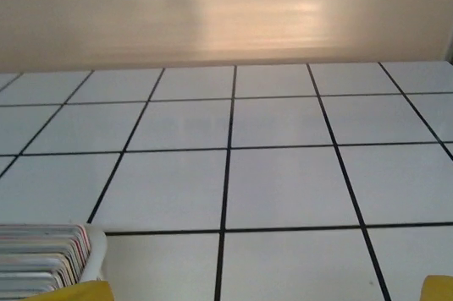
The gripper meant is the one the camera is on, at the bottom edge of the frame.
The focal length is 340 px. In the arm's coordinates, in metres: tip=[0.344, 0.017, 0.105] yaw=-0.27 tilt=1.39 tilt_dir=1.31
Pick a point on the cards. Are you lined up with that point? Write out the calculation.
Cards: at (33, 259)
Where the gripper would land if lowered vertically: below the image
Offset right in the image ≈ -0.107 m
Offset up in the image ≈ 0.044 m
Image right, in the arm's axes = (cos(yaw), sin(yaw)) = (cos(-0.27), sin(-0.27)) = (0.964, -0.267)
Image up, in the arm's axes = (-sin(yaw), cos(yaw)) = (0.267, 0.964)
Move = offset right × image right + offset up × image up = -0.107 × (0.964, -0.267) + 0.044 × (0.267, 0.964) = (-0.091, 0.071) m
Goal = tip + move = (0.344, 0.017) + (-0.091, 0.071) = (0.253, 0.088) m
Distance to move = √((-0.091)² + 0.071²) = 0.115 m
Lined up (within 0.02 m)? 0.115 ≥ 0.02, so no
